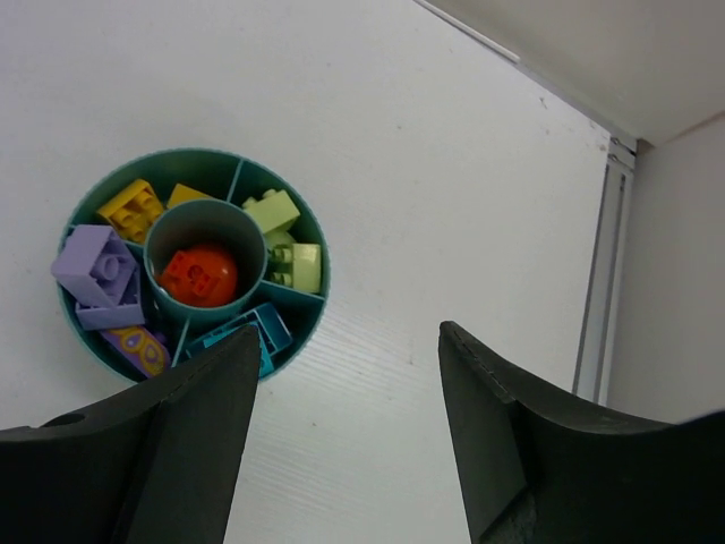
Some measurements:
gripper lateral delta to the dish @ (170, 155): Left: 11.1 centimetres.
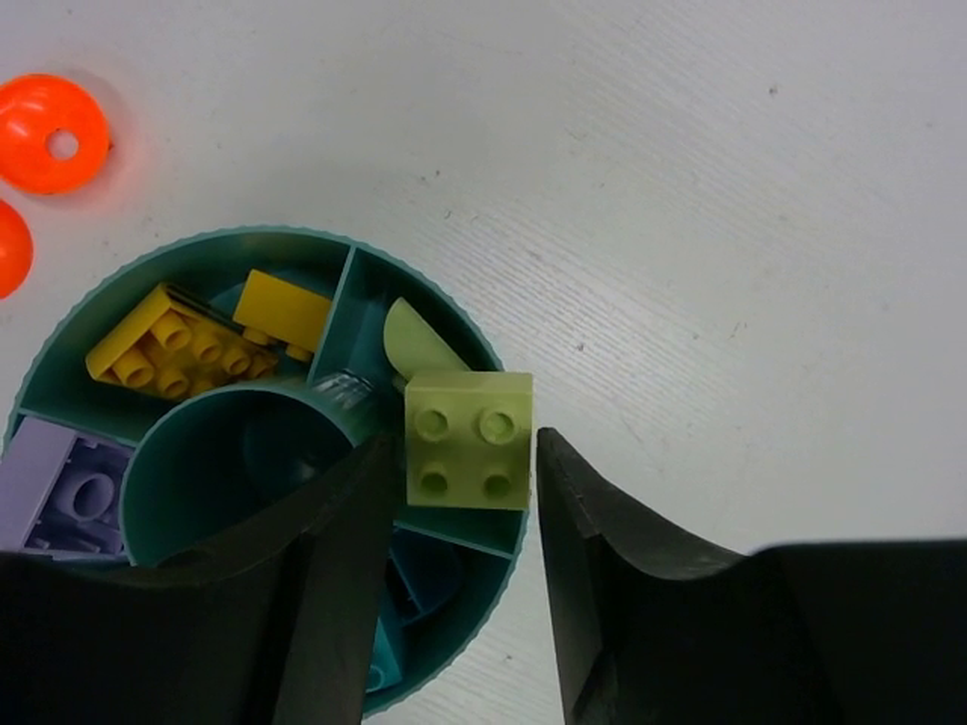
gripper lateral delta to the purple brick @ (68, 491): Left: 10.3 centimetres.
